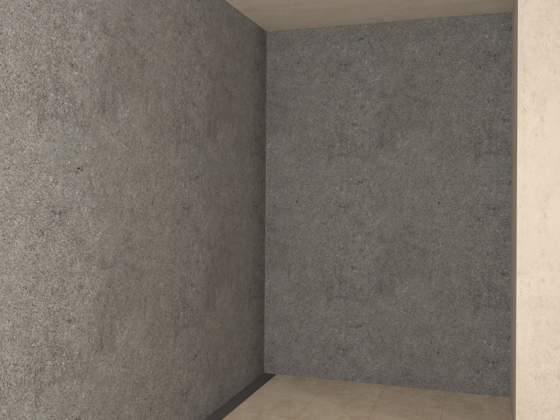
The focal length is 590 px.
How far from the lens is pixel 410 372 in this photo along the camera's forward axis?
4.02m

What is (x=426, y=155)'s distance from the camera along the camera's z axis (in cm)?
395

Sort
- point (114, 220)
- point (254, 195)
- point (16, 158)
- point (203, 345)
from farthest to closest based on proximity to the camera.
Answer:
point (254, 195) → point (203, 345) → point (114, 220) → point (16, 158)

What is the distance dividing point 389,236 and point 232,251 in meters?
1.08

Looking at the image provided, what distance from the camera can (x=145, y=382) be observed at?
113 inches

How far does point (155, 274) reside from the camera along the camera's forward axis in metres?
2.94

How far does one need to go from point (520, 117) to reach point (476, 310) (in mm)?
1427

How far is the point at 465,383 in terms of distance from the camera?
3.90 metres

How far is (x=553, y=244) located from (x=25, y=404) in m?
2.48

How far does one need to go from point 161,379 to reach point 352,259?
1643 mm

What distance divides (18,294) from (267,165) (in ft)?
8.05

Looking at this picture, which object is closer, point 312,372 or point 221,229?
point 221,229

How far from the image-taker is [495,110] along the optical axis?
379cm

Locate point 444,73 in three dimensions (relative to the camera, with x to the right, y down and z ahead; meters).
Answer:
(1.10, -0.92, 3.90)

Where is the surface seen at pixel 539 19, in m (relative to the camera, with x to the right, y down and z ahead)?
(1.33, -0.98, 2.97)

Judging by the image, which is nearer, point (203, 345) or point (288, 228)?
point (203, 345)

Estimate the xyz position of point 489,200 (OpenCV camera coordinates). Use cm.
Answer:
(137, -6, 382)

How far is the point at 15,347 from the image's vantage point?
2097mm

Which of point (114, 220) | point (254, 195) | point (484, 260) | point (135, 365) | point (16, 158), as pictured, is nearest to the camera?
point (16, 158)

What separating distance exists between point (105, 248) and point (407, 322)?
225 cm

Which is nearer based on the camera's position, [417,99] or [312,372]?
[417,99]

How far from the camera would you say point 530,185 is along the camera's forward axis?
2998 millimetres

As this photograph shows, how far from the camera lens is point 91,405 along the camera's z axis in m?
2.50
